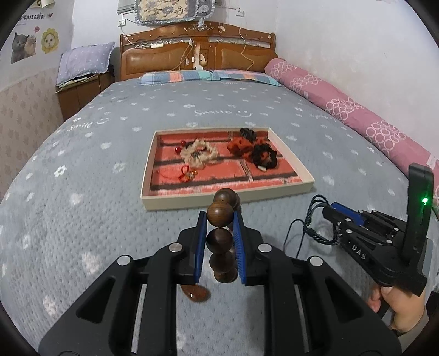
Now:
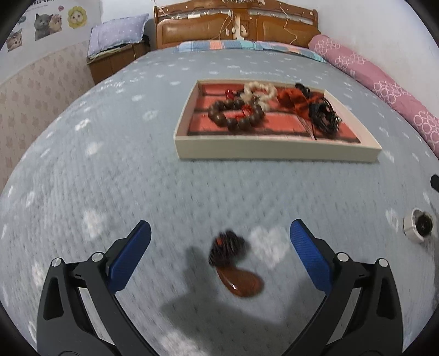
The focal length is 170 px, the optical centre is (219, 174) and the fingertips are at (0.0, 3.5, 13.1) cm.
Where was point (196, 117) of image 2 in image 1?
[156, 171]
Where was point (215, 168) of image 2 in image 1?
[172, 216]
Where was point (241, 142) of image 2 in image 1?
[189, 197]
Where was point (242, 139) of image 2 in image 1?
[190, 195]
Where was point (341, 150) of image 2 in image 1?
[273, 190]
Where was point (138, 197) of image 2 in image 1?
[120, 241]
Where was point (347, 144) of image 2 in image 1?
[279, 184]
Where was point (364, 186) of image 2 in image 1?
[295, 216]
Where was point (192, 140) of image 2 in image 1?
[153, 198]
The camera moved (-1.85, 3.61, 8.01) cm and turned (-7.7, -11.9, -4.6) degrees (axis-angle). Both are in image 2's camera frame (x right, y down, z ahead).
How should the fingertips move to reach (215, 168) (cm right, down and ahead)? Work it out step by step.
In image 1: (172, 216)
Lens distortion: too large to triangulate
Estimated depth: about 20.6 cm
Right of the camera = (x - centre x) * depth / focal length = (215 - 219) * 20.6 / 170 = -0.5 cm
Down from the camera = (y - centre y) * depth / focal length = (168 - 174) * 20.6 / 170 = -0.7 cm
Offset = (right, down, depth) - fingertips = (-0.5, -0.7, 20.6) - (0.0, 3.5, 13.1) = (-0.5, -4.2, 7.5) cm
Between the fingers? no
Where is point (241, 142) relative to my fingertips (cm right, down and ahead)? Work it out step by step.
In image 1: (189, 197)
Lens distortion: small
Without the rotation = (189, 197) rotated by (7.7, 11.9, 4.6) degrees = (224, 173)
Shift in y = 173 - 142 = 31 px
Pixels from centre = 173 - 174 = -1 px
Depth = (focal length * move down - pixels from centre * move ahead) / shift = (170 * 3.61 - (-1) * 8.01) / 31 = (613.7 - (-8.01)) / 31 = 621.71 / 31 = 20.1 cm
Right of the camera = (x - centre x) * depth / focal length = (241 - 219) * 20.1 / 170 = 2.6 cm
Down from the camera = (y - centre y) * depth / focal length = (142 - 174) * 20.1 / 170 = -3.8 cm
Offset = (right, down, depth) - fingertips = (2.6, -3.8, 20.1) - (0.0, 3.5, 13.1) = (2.6, -7.3, 7.0) cm
Between the fingers? no
